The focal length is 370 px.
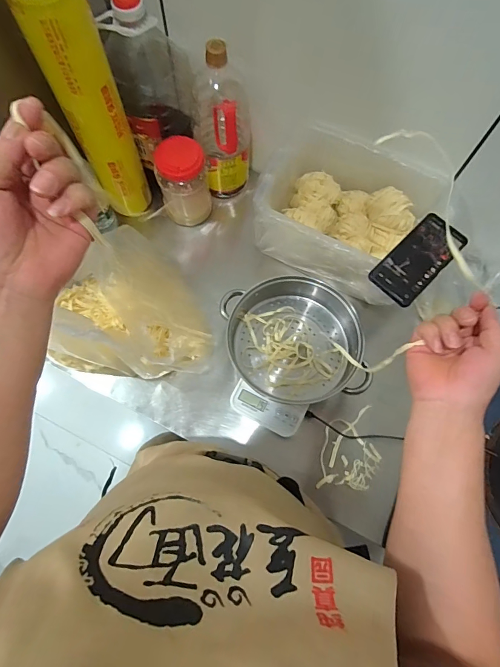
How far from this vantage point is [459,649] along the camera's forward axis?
0.316 meters

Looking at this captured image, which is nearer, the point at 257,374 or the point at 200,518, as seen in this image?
the point at 200,518

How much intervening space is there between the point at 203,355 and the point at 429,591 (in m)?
0.492

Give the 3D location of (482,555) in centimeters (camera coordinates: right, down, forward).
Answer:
(21.8, 20.9, 35.1)

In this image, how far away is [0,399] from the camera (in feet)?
0.917

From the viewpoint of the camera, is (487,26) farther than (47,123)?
Yes

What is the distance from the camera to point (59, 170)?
0.267m

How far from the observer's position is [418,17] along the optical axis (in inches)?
24.69

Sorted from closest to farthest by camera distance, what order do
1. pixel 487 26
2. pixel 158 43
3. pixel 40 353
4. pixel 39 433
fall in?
pixel 40 353 → pixel 487 26 → pixel 158 43 → pixel 39 433

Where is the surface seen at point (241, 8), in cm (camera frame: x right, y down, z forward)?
(-1.5, -55.5, 63.8)

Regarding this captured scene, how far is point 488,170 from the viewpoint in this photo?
70.4cm

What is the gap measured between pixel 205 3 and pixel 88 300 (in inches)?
21.65

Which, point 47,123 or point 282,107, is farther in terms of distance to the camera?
point 282,107

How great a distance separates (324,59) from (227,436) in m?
0.718

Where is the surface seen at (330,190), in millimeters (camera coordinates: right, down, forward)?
(160, -285, 742)

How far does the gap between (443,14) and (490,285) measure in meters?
0.459

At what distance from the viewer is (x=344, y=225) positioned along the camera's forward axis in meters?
0.708

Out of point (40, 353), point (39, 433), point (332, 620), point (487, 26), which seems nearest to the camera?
point (332, 620)

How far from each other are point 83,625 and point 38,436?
1363mm

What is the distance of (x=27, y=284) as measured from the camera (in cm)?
26.1

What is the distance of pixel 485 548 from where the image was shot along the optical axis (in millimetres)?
355

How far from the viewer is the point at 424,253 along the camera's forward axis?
599 mm

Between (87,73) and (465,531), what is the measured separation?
72.4cm
